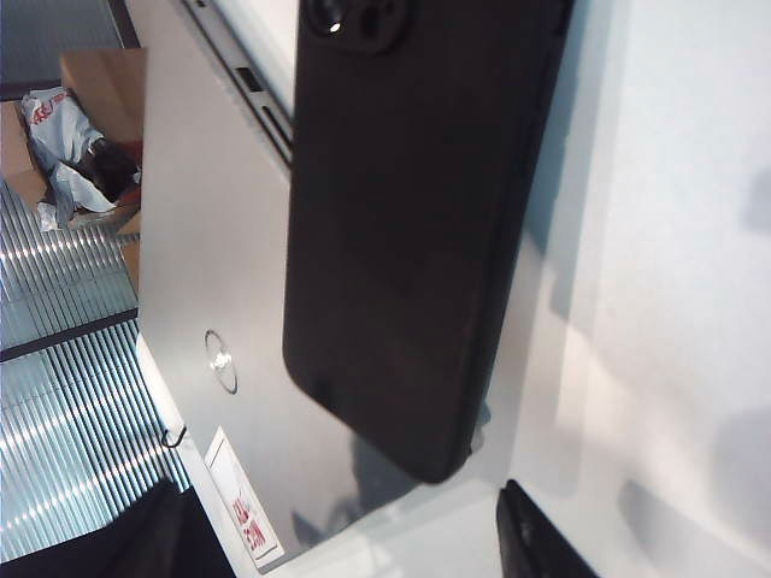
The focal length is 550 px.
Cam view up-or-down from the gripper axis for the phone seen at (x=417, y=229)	Up
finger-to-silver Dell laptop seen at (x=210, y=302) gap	0.230 meters
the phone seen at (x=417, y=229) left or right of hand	Right
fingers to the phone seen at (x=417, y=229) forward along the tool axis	0.072 meters
